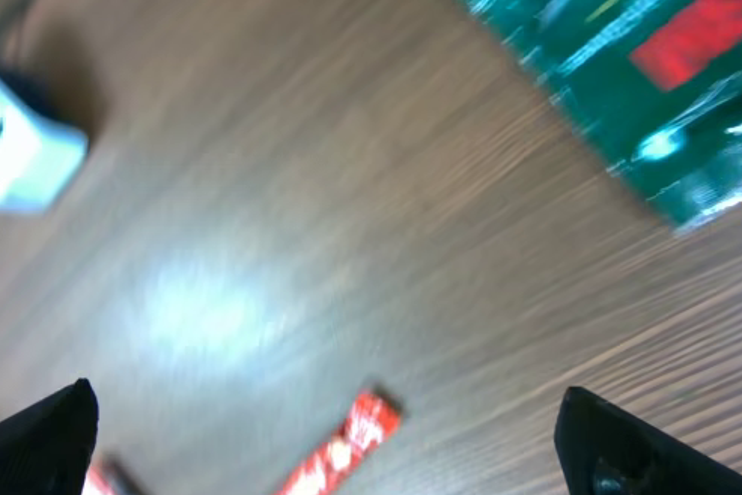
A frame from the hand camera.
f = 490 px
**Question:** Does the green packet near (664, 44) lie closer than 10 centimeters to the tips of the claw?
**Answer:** No.

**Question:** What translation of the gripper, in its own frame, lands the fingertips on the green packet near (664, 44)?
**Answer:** 17.6 centimeters to the right; 5.5 centimeters up; 20.1 centimeters forward.

